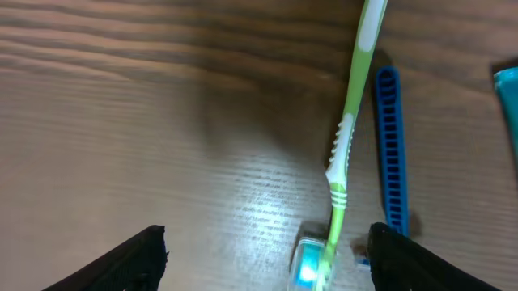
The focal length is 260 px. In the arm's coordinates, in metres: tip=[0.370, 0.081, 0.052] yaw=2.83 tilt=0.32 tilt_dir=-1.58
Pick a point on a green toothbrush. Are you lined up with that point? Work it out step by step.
Green toothbrush: pixel (373, 12)
Spot straight below the gripper: (269, 186)
Offset right in the image ≈ 0.051 m
Offset up in the image ≈ 0.093 m
Image right, in the arm's axes = (cos(yaw), sin(yaw)) = (cos(2.83), sin(2.83)) = (-0.952, 0.307)
Image up, in the arm's axes = (-sin(yaw), cos(yaw)) = (-0.307, -0.952)
Move = offset right · image right + offset up · image up = 0.051 · (-0.952, 0.307) + 0.093 · (-0.307, -0.952) = (-0.077, -0.073) m
Goal = tip + move = (0.370, 0.081) + (-0.077, -0.073) = (0.293, 0.008) m
Distance to move = √((-0.077)² + (-0.073)²) = 0.106 m
Lined up (within 0.02 m)? 0.106 ≥ 0.02, so no
